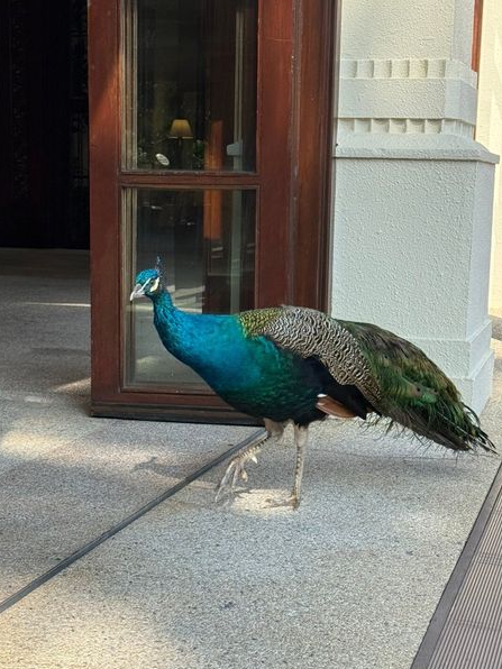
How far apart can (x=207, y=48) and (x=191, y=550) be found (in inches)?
89.4

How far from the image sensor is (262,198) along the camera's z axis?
4.71 metres

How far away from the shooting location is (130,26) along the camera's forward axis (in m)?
4.77

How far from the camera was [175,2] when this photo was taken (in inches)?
186

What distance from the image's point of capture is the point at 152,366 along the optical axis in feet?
16.1

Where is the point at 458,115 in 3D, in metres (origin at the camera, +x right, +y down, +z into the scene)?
(0.85, -0.90, 5.00)

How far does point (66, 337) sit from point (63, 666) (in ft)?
15.0

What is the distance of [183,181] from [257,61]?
21.4 inches

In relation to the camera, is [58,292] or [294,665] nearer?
[294,665]

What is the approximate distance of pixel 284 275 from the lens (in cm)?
474

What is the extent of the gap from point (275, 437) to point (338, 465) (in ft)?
1.49

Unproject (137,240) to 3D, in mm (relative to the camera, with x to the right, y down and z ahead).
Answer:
(-457, -377, 4847)

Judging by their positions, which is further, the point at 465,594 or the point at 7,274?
the point at 7,274

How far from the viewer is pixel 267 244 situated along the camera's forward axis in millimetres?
4734

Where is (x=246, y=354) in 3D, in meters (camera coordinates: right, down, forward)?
(-0.01, 0.06, 3.47)

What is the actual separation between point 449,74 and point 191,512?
2231 mm

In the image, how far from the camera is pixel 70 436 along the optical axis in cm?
459

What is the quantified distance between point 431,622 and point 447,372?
223 centimetres

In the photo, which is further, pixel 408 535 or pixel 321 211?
pixel 321 211

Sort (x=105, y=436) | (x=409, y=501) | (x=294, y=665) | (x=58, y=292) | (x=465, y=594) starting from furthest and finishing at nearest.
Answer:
(x=58, y=292)
(x=105, y=436)
(x=409, y=501)
(x=465, y=594)
(x=294, y=665)

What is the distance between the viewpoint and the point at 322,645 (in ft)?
8.66

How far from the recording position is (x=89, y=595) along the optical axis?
2.92m

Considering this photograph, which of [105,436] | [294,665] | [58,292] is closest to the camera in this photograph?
[294,665]
